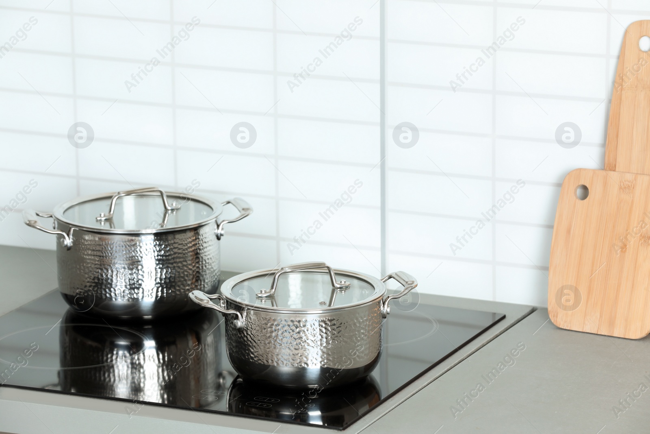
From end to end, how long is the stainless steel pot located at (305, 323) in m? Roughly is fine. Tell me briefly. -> I'd put the stainless steel pot located at (305, 323) at 0.3 metres.
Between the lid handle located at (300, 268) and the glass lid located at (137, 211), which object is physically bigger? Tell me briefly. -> my pick is the glass lid
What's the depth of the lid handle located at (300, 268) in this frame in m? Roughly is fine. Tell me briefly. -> 1.6 metres.
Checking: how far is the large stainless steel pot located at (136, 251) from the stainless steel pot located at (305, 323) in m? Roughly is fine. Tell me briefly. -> Estimated: 0.3 metres.
